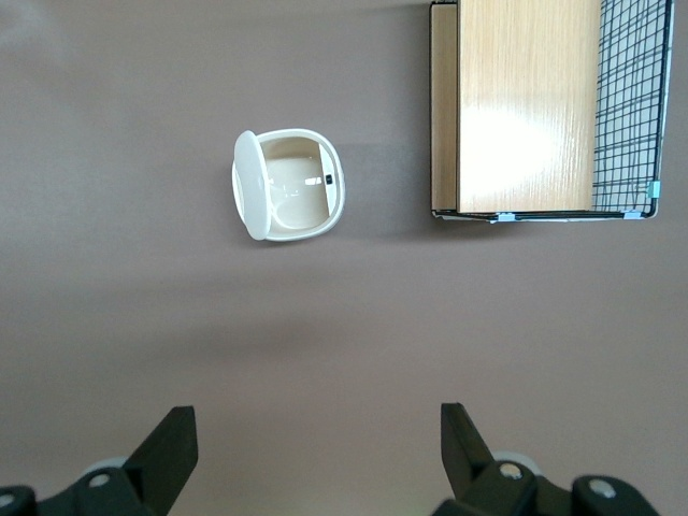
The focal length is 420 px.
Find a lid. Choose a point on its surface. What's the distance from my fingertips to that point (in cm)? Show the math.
Where the fingertips would meet: pixel (322, 401), depth ≈ 15.5 cm
Lid: pixel (249, 161), depth ≈ 45.0 cm
Ahead = object depth - fingertip depth = 45.0 - 15.5 = 29.5 cm
Right of the fingertips ≈ -9.8 cm
Down from the fingertips ≈ -15.9 cm
Total distance = √(ahead² + right² + down²) = √(29.5² + (-9.8)² + (-15.9)²) = 34.9 cm
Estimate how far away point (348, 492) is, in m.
0.695
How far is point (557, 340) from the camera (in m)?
0.661
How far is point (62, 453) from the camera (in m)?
0.679
